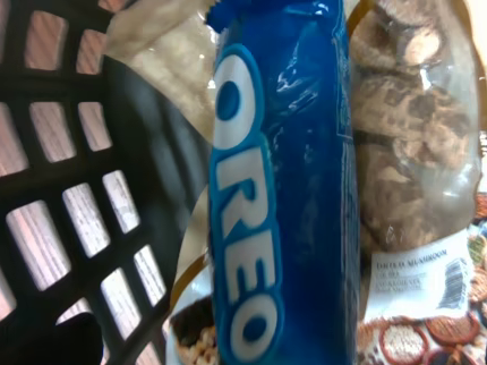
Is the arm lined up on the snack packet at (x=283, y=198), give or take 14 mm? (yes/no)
no
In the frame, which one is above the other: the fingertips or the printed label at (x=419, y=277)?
In the frame, the printed label at (x=419, y=277) is above the fingertips.
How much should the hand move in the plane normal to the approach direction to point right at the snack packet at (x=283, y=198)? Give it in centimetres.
The gripper should go 0.1 cm to the left and 3.0 cm up.
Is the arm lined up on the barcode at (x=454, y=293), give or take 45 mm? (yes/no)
no
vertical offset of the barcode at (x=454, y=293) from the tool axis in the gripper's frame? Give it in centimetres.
The gripper's vertical error to the barcode at (x=454, y=293), expressed in its own frame, is 2.2 cm down.
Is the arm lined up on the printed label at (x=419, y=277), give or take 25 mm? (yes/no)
no
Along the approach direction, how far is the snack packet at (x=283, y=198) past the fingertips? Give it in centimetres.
1.8 cm in the pointing direction.
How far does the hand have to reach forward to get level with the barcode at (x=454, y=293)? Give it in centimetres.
Still 4.4 cm.
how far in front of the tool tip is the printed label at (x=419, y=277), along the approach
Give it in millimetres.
41 mm along the approach axis.
